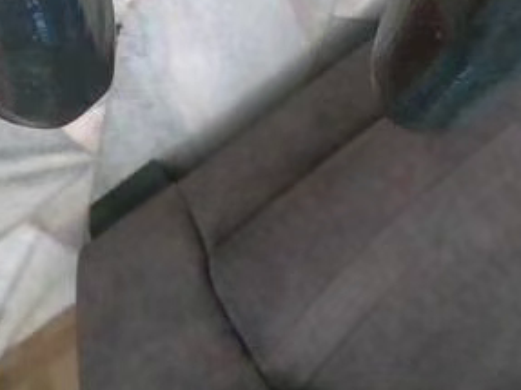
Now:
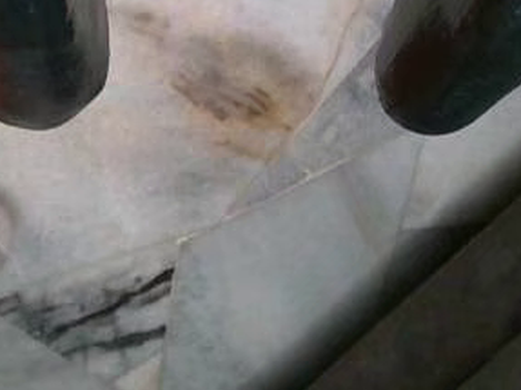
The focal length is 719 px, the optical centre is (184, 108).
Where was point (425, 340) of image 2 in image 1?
[337, 102]
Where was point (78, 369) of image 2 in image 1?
hidden
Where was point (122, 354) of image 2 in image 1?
hidden
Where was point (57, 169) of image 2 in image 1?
out of view
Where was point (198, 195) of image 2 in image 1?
out of view
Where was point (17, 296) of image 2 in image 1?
out of view
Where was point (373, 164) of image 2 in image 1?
out of view
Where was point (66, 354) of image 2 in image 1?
hidden
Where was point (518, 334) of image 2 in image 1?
hidden
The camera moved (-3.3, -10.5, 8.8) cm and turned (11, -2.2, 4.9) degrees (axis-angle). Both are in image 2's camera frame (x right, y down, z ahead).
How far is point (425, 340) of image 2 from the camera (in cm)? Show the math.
Match in image 1: (337, 102)
Lens distortion: small
With the camera's turn undone = (337, 102) rotated by (-11, 2.2, -4.9) degrees = (374, 227)
Parallax in y = 227 - 340 = -113 px
Pixels from centre = 227 - 108 = 119 px
Depth = (focal length × move down - pixels from centre × move ahead) / parallax = (719 × (-10.5) - 119 × 8.8) / (-113) = (-7549.5 - 1047.2) / (-113) = -8596.7 / (-113) = 76.1 cm
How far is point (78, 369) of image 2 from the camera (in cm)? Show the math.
Match in image 1: hidden, so can't triangulate
Depth ≈ 81.0 cm
